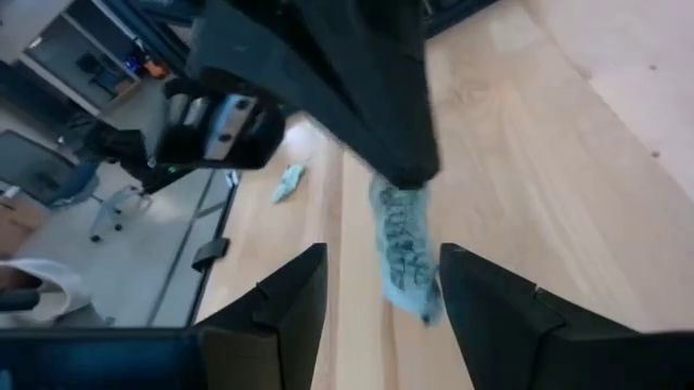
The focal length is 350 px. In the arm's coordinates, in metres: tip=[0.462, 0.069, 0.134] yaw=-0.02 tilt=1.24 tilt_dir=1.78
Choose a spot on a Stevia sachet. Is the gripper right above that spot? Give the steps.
Stevia sachet: at (402, 241)
Where the gripper would land: (382, 256)
Gap right in the image ≈ 0.009 m
Gap up in the image ≈ -0.001 m
Image right, in the arm's axes = (cos(yaw), sin(yaw)) = (cos(-0.02), sin(-0.02)) = (1.000, -0.020)
Image up, in the arm's axes = (-sin(yaw), cos(yaw)) = (0.020, 1.000)
Move = gap right · image right + gap up · image up = 0.009 · (1.000, -0.020) + (-0.001) · (0.020, 1.000) = (0.009, -0.001) m
Target = tip + move = (0.462, 0.069) + (0.009, -0.001) = (0.471, 0.068) m
Length of the move = √(0.009² + (-0.001)²) = 0.009 m
Lined up (within 0.02 m)? 0.009 < 0.02, so yes
